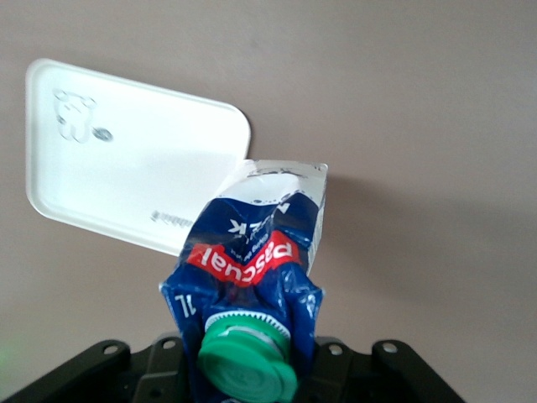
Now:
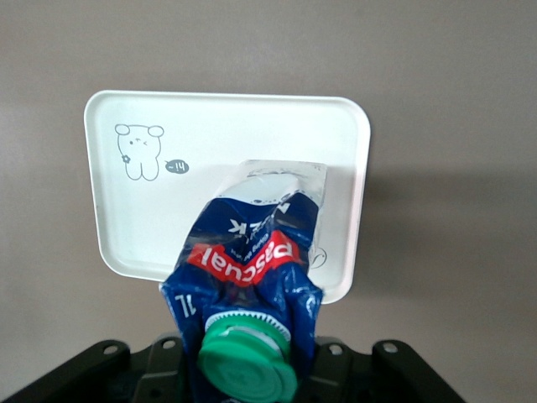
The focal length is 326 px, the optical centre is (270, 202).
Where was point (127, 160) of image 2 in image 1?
[62, 122]
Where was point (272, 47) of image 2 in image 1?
[188, 56]
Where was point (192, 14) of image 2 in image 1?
[130, 16]
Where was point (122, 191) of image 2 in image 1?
[55, 146]
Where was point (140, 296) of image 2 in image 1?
[58, 237]
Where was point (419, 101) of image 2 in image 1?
[290, 121]
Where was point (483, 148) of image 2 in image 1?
[331, 165]
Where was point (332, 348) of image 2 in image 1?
on the gripper
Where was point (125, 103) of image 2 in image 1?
[66, 74]
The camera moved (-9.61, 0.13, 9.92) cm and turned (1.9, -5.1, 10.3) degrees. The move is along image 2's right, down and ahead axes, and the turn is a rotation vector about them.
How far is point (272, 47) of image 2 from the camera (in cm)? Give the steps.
Match in image 1: (188, 56)
Lens distortion: small
Corrected for the turn = (188, 56) rotated by (-1.9, 5.1, -10.3) degrees = (196, 85)
Parallax in x = 196 - 272 = -76 px
Pixels from centre = 196 - 270 = -74 px
Depth = (focal length * move right - pixels from centre * move ahead) / parallax = (326 * (-9.61) - (-74) * 9.92) / (-76) = (-3132.86 - (-734.08)) / (-76) = -2398.78 / (-76) = 31.6 cm
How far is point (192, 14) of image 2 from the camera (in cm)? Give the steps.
Match in image 1: (130, 16)
Lens distortion: small
Corrected for the turn = (130, 16) rotated by (-1.9, 5.1, -10.3) degrees = (137, 60)
Parallax in x = 137 - 192 = -55 px
Pixels from centre = 137 - 270 = -133 px
Depth = (focal length * move right - pixels from centre * move ahead) / parallax = (326 * (-9.61) - (-133) * 9.92) / (-55) = (-3132.86 - (-1319.36)) / (-55) = -1813.5 / (-55) = 33.0 cm
